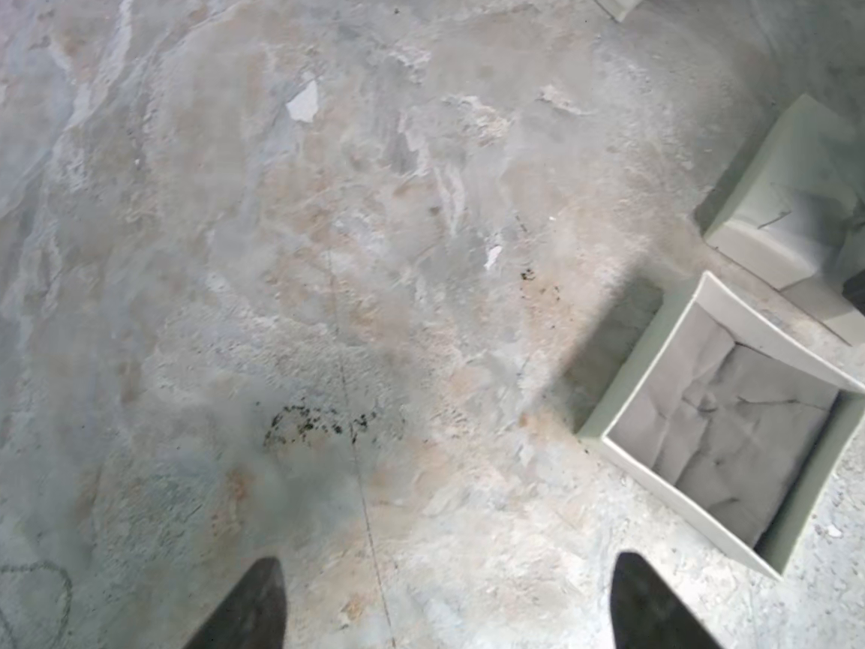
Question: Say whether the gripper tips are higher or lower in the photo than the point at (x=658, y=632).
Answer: Higher

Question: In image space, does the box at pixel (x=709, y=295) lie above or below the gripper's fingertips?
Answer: Above

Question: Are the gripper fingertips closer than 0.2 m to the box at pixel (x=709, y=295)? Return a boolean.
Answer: True

